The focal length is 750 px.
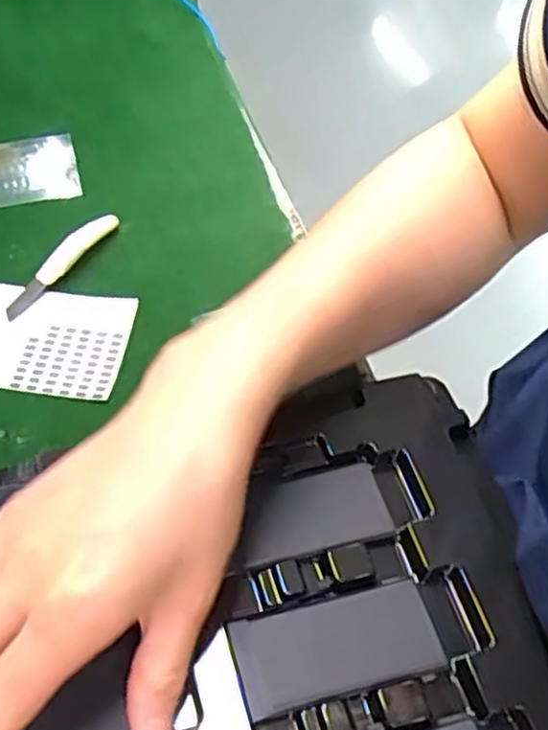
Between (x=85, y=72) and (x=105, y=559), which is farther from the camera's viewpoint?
(x=85, y=72)

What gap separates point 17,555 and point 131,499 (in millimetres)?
44

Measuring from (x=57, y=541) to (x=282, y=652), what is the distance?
0.099 m

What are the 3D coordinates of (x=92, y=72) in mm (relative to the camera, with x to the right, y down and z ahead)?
(-126, -201, 520)

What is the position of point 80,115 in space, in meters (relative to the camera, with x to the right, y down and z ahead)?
(-0.128, -0.164, 0.496)

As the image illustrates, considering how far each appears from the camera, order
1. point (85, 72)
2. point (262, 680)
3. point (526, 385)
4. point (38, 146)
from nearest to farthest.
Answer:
point (262, 680), point (526, 385), point (38, 146), point (85, 72)

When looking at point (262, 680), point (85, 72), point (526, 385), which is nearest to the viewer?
point (262, 680)

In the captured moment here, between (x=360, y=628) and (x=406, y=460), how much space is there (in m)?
0.077

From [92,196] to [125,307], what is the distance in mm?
97

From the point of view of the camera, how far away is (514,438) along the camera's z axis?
13.90 inches

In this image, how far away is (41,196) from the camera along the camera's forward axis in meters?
0.443

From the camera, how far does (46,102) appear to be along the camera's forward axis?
1.638ft

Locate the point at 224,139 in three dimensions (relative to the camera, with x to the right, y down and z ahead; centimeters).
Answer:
(-3.3, -14.7, 50.1)

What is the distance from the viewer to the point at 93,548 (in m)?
0.234

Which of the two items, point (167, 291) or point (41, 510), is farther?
point (167, 291)

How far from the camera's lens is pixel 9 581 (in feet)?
0.789

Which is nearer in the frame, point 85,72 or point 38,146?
point 38,146

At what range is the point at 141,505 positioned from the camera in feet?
0.796

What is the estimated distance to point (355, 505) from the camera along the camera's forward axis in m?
0.331

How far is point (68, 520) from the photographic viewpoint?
24.4cm

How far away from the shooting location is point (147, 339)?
381 mm

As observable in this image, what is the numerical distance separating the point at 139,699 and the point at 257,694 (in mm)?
45

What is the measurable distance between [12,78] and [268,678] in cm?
42.3
